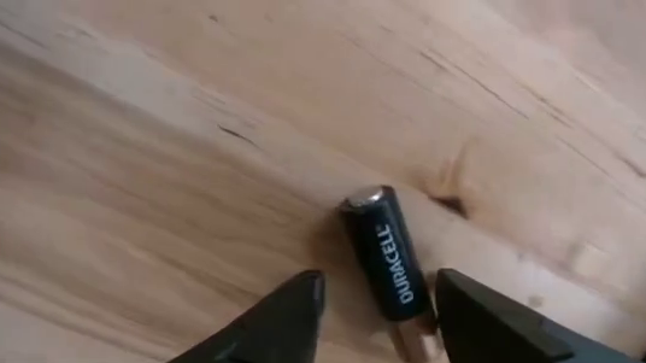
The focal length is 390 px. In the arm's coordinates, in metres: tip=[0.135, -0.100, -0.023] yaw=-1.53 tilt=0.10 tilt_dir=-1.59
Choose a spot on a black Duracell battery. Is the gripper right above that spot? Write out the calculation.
Black Duracell battery: at (388, 271)
Where the gripper would land: (379, 285)
Error right in the image ≈ -0.001 m
Error up in the image ≈ 0.010 m
Image right, in the arm's axes = (cos(yaw), sin(yaw)) = (cos(-1.53), sin(-1.53)) = (0.041, -0.999)
Image up, in the arm's axes = (-sin(yaw), cos(yaw)) = (0.999, 0.041)
Move = error right * image right + error up * image up = -0.001 * (0.041, -0.999) + 0.010 * (0.999, 0.041) = (0.010, 0.001) m
Goal = tip + move = (0.135, -0.100) + (0.010, 0.001) = (0.145, -0.099) m
Distance to move = sqrt(0.010^2 + 0.001^2) = 0.010 m
Lined up (within 0.02 m)? 0.010 < 0.02, so yes
